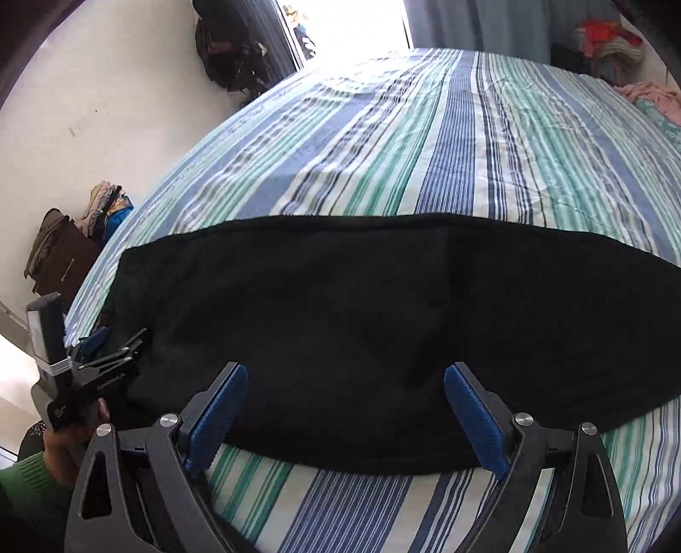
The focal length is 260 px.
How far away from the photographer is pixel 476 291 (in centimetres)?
15.5

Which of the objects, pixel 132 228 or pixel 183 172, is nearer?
pixel 132 228

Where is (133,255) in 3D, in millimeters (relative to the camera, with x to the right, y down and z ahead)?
(-335, -58, 312)

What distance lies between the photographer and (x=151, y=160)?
52.68 inches

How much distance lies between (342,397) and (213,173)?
0.442 metres

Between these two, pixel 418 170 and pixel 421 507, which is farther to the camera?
pixel 418 170

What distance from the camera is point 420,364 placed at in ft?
0.462

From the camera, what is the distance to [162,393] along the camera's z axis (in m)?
0.172

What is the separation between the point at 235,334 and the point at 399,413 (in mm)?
132

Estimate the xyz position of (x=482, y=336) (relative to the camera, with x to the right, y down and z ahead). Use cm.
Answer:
(8.2, 2.6, 14.0)

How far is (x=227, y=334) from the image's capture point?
0.621 feet

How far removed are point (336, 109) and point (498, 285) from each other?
45.2 cm

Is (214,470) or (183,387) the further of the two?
(183,387)

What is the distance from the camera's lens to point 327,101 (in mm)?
459

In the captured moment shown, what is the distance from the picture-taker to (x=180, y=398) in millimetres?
167

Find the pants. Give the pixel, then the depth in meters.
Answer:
[362,323], 0.165 meters

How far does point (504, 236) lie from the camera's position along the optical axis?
17.5cm

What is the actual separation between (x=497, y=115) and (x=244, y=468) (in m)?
0.537
